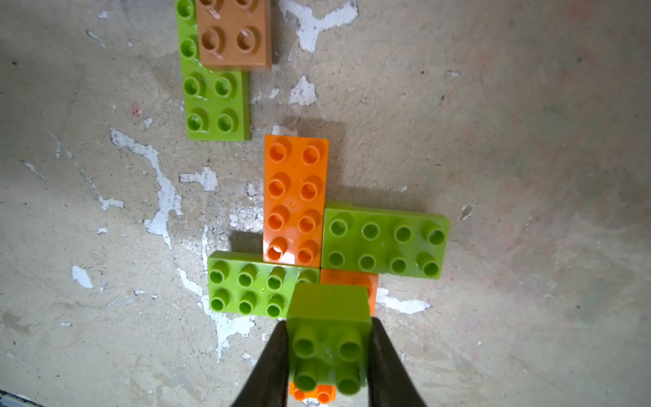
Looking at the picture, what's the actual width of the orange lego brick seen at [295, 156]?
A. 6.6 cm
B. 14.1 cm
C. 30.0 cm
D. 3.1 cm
D
